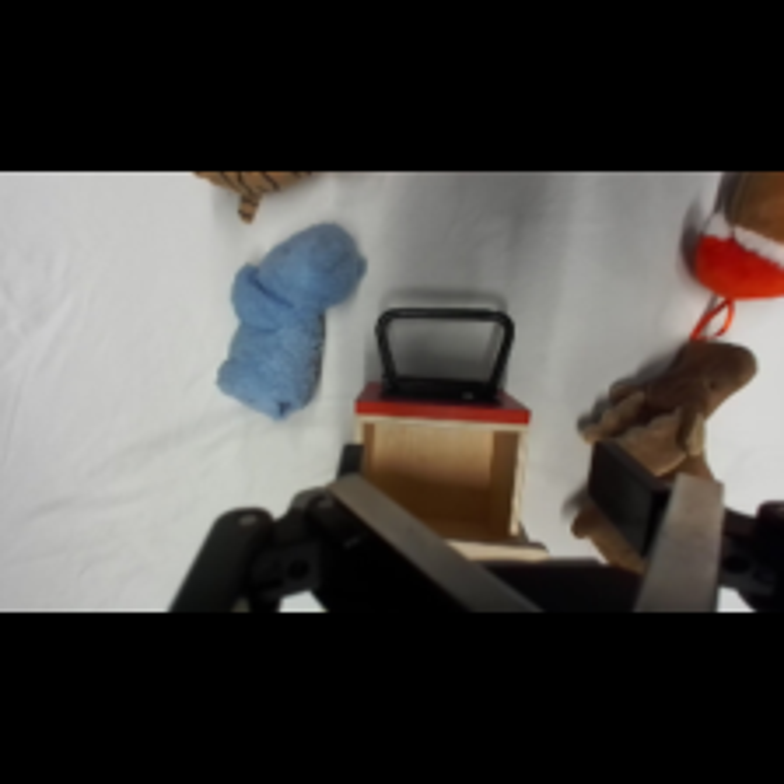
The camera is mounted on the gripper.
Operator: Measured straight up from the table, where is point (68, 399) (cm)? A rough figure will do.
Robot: It's 0 centimeters up.
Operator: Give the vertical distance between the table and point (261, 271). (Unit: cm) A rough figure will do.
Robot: It's 4 centimeters up.
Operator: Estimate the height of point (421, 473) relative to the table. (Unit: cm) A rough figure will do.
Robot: It's 2 centimeters up.
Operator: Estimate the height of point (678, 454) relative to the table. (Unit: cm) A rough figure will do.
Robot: It's 6 centimeters up.
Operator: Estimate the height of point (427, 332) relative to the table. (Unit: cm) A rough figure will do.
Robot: Its height is 0 centimeters.
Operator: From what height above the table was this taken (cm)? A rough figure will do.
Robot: The camera is at 36 centimeters.
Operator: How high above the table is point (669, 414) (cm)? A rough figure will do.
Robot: It's 5 centimeters up.
